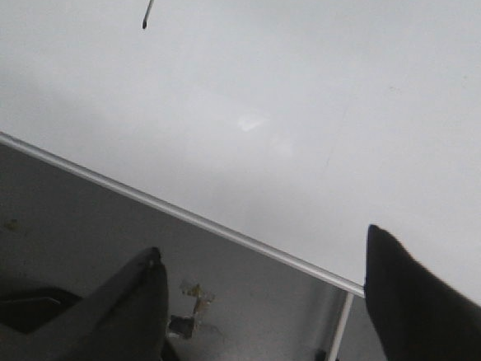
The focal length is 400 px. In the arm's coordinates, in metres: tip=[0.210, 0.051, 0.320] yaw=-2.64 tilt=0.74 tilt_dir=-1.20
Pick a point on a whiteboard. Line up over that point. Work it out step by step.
Whiteboard: pixel (286, 111)
Going straight down, the gripper lands at: (223, 320)
Error right in the picture ≈ 0.045 m
Error up in the picture ≈ 0.174 m
Picture right, in the arm's axes = (cos(yaw), sin(yaw)) = (cos(-2.64), sin(-2.64)) = (-0.877, -0.481)
Picture up, in the arm's axes = (-sin(yaw), cos(yaw)) = (0.481, -0.877)
Move = error right · picture right + error up · picture up = 0.045 · (-0.877, -0.481) + 0.174 · (0.481, -0.877) = (0.044, -0.174) m
Target = tip + move = (0.210, 0.051) + (0.044, -0.174) = (0.254, -0.123) m
Distance to move = √(0.044² + (-0.174)²) = 0.179 m
Already lined up (within 0.02 m)? 0.179 ≥ 0.02, so no
